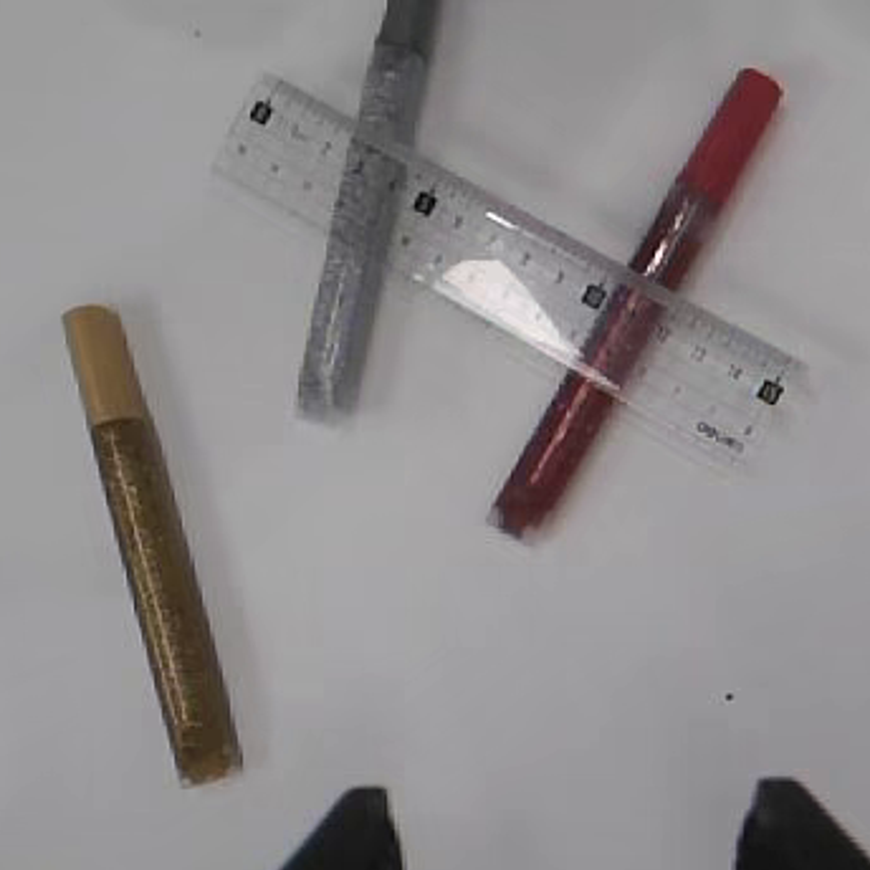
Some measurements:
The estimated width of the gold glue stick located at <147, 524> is 0.6 inches.
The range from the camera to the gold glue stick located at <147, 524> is 12.8 inches.
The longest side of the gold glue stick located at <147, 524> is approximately 5.1 inches.
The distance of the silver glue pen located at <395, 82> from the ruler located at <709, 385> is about 4.5 inches.
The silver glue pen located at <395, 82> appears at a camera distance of 12.6 inches.
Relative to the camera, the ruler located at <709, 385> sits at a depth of 12.0 inches.
